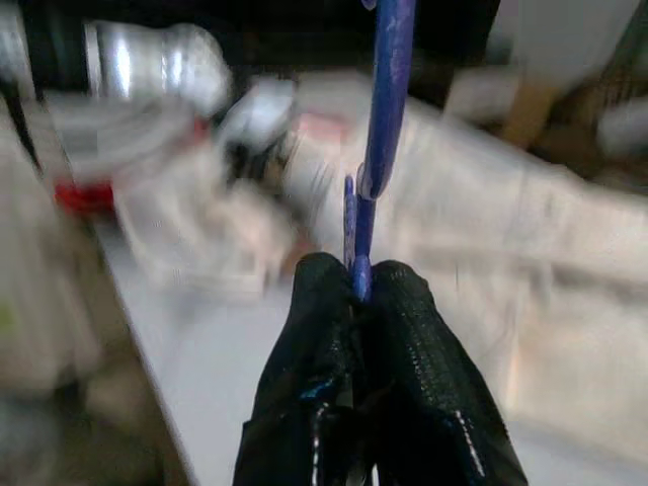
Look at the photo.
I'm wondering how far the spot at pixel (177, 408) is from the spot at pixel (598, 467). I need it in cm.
30.4 cm
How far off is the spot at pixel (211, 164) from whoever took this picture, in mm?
433 mm
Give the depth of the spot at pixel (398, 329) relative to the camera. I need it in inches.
2.7 in
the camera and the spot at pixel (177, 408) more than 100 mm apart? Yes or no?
Yes
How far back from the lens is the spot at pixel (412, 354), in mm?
63 mm
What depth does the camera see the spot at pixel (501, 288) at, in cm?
40.4 cm
